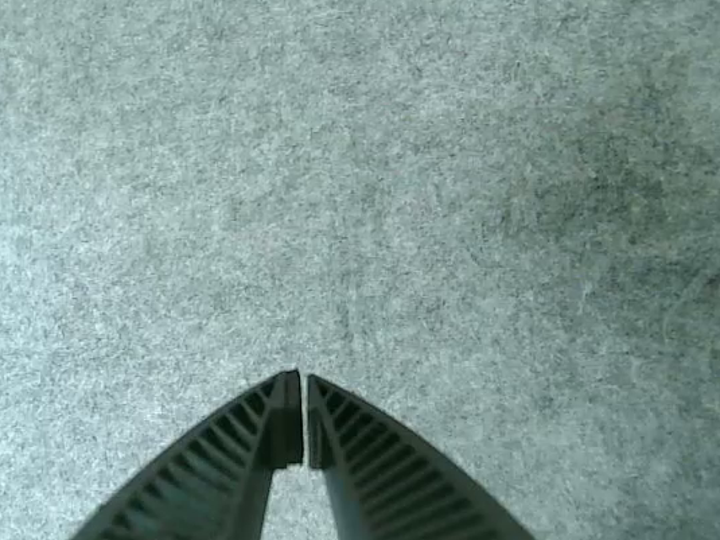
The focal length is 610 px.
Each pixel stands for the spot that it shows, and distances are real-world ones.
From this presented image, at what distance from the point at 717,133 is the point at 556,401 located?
0.14 meters

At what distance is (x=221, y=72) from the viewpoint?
329 millimetres

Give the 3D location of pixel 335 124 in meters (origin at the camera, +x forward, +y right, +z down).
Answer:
(0.310, -0.012, -0.074)

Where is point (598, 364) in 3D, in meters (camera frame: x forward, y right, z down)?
(0.271, 0.104, 0.041)

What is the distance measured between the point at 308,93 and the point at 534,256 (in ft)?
0.46

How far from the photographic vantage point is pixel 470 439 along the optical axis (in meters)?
0.28

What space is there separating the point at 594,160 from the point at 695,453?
132 mm

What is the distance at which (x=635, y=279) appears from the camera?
272 mm

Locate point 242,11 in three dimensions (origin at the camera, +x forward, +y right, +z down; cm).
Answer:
(33.0, -6.3, -13.9)

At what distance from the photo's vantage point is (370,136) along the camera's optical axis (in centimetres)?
30.6

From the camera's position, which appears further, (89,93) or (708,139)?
(89,93)

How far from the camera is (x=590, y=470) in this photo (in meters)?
0.27

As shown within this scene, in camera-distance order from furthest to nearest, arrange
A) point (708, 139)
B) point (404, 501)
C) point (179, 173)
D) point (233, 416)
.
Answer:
point (179, 173) > point (708, 139) > point (233, 416) > point (404, 501)

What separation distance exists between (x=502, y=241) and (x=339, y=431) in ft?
0.63

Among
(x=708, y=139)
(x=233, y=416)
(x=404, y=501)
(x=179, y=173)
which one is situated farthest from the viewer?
(x=179, y=173)

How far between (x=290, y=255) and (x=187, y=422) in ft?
0.33

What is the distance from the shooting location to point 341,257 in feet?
0.99

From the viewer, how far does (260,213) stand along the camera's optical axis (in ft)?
1.03

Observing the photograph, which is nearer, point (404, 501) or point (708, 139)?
point (404, 501)

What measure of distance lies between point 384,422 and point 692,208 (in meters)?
0.22

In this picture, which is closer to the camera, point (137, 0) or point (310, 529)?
point (310, 529)

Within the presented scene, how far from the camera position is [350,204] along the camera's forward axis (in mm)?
303

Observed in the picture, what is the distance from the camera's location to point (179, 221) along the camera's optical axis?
32.3cm
